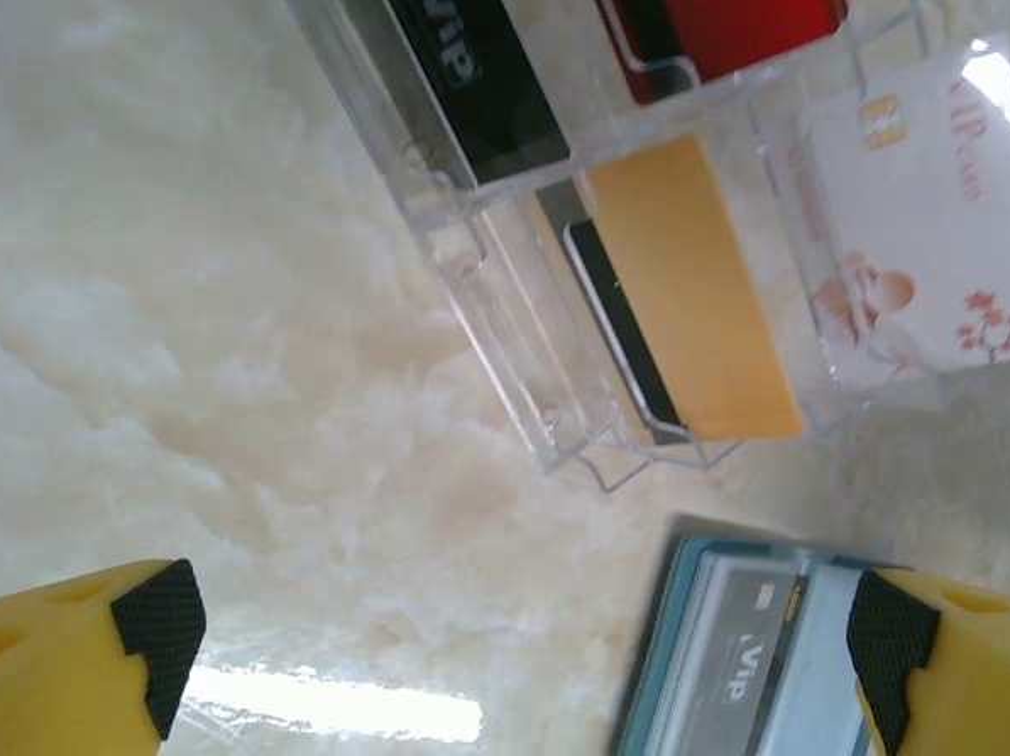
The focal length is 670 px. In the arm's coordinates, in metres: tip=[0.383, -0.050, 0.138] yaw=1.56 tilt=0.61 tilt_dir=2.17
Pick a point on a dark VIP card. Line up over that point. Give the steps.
Dark VIP card: at (447, 4)
Where the gripper would land: (323, 425)
Gap right in the image: about 0.025 m
Gap up in the image: about 0.113 m
Image right, in the arm's axes = (cos(yaw), sin(yaw)) = (cos(1.56), sin(1.56)) = (0.011, 1.000)
Image up, in the arm's axes = (-sin(yaw), cos(yaw)) = (-1.000, 0.011)
Move = gap right * image right + gap up * image up = 0.025 * (0.011, 1.000) + 0.113 * (-1.000, 0.011) = (-0.113, 0.026) m
Goal = tip + move = (0.383, -0.050) + (-0.113, 0.026) = (0.270, -0.024) m
Length of the move = sqrt((-0.113)^2 + 0.026^2) = 0.116 m
Lined up before the move (within 0.02 m)? 0.116 >= 0.02, so no
